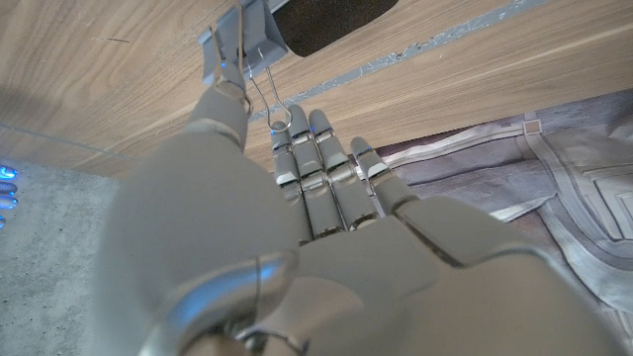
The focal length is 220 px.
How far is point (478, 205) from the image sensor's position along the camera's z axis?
1.485 ft

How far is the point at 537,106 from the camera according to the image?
39.7 cm

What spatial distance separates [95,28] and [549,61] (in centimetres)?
55.3

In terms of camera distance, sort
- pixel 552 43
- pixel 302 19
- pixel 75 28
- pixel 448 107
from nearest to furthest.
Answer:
pixel 302 19
pixel 75 28
pixel 552 43
pixel 448 107

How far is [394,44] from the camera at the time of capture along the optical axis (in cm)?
26.2

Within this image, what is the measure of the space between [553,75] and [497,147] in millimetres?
138

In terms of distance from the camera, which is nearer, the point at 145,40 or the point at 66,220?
the point at 145,40

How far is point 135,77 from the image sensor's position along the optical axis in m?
0.299

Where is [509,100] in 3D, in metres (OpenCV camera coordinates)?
(0.341, -0.132, 0.379)

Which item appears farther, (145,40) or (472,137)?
(472,137)

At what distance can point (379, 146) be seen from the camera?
0.540m

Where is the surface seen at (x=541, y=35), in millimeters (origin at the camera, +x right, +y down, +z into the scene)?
(270, -161, 259)

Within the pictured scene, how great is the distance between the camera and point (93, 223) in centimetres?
64.6

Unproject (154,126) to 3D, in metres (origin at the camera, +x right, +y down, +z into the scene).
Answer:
(-0.298, -0.101, 0.418)

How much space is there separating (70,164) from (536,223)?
1067 mm

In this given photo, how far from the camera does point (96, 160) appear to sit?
1.841 feet

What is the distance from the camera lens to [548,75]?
0.323m

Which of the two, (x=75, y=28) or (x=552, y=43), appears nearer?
(x=75, y=28)

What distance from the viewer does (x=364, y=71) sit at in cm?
30.3

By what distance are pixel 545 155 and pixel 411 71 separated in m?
0.312

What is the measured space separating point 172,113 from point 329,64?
28.1 centimetres

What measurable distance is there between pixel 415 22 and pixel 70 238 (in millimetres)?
901

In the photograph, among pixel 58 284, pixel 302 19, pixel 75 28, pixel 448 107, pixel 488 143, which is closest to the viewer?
pixel 302 19
